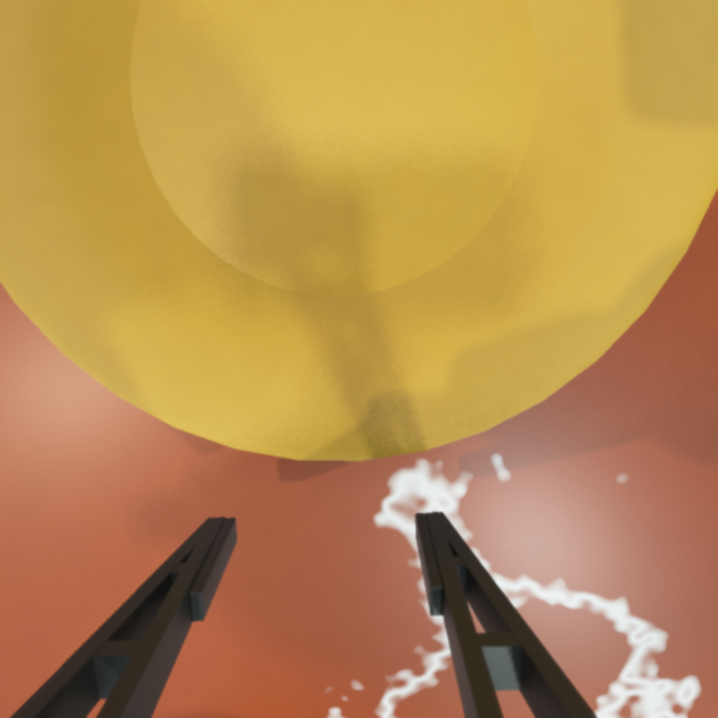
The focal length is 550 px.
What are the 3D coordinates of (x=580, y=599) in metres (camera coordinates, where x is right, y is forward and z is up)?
(0.065, 0.162, -0.070)

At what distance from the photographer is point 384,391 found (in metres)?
0.134

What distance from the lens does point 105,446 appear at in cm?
15.4

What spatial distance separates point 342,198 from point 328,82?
0.027 metres

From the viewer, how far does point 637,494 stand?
0.156 m

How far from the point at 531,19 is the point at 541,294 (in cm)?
6.3

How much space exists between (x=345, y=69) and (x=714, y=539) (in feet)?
0.530

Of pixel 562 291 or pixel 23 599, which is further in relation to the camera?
pixel 23 599

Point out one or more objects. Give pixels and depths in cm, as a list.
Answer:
- plate (349, 203): 13.7 cm

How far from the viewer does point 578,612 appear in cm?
16.3

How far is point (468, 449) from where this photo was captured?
154mm

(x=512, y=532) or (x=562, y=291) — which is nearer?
(x=562, y=291)

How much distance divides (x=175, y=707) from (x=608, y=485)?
0.481 ft

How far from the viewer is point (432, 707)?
170 mm

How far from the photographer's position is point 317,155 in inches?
5.30

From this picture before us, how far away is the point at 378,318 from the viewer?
0.139 m

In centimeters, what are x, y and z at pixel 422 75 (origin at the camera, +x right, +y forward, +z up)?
(1.5, 13.1, 6.7)

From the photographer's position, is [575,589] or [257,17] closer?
[257,17]
